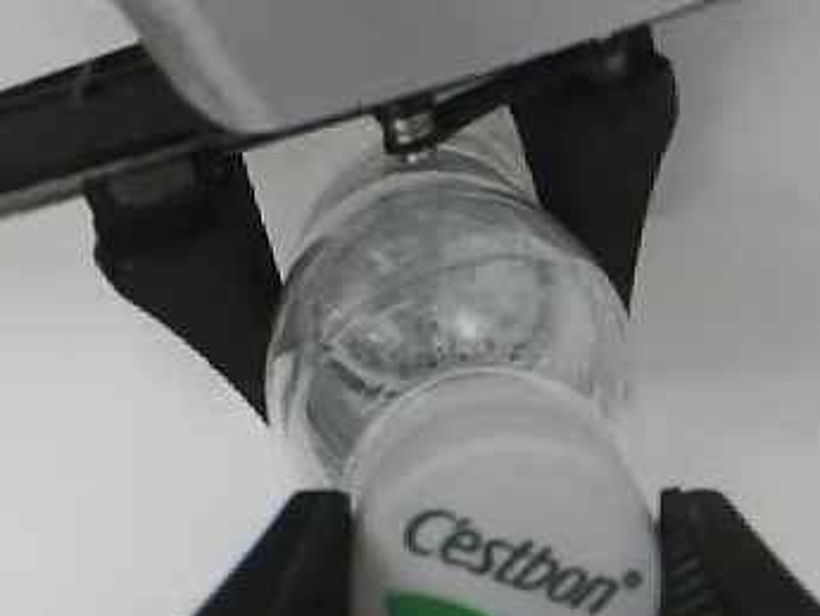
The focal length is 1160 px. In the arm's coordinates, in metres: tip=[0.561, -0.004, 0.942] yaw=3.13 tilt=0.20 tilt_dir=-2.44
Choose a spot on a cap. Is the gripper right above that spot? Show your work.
Cap: pixel (505, 583)
Going straight down, the gripper lands at: (508, 582)
Error right in the image ≈ -0.002 m
Error up in the image ≈ 0.005 m
Image right, in the arm's axes = (cos(yaw), sin(yaw)) = (cos(3.13), sin(3.13)) = (-1.000, 0.012)
Image up, in the arm's axes = (-sin(yaw), cos(yaw)) = (-0.012, -1.000)
Move = error right × image right + error up × image up = -0.002 × (-1.000, 0.012) + 0.005 × (-0.012, -1.000) = (0.002, -0.005) m
New position = tip + move = (0.561, -0.004) + (0.002, -0.005) = (0.563, -0.009) m
Length of the move = √(0.002² + (-0.005)²) = 0.005 m
Lined up (within 0.02 m)? 0.005 < 0.02, so yes
